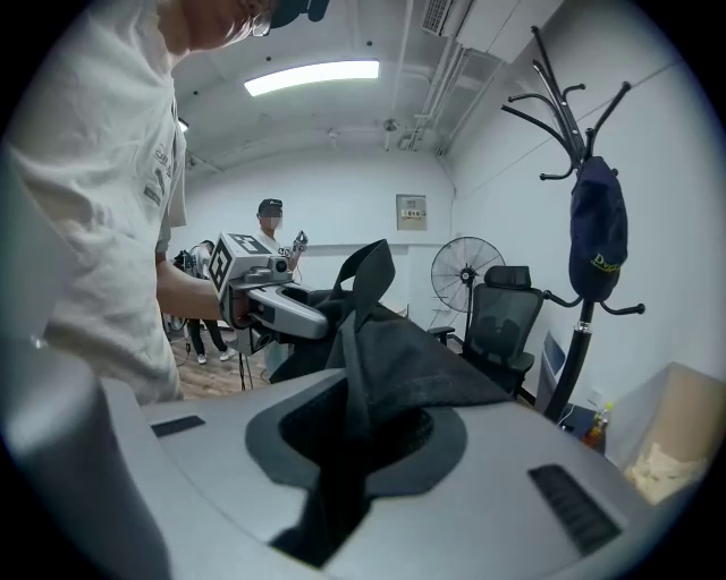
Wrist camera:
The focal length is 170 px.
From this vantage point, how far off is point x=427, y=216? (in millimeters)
I'd estimate 2363 millimeters.
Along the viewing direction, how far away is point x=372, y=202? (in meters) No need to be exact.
Somewhere near 2.35 meters.
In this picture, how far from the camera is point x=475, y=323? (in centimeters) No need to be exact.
It's 117 centimeters away.
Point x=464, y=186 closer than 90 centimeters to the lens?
no
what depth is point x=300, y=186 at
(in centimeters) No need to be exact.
231 centimeters, roughly.
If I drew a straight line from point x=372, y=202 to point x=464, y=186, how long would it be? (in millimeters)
Best guess: 1324 millimeters.
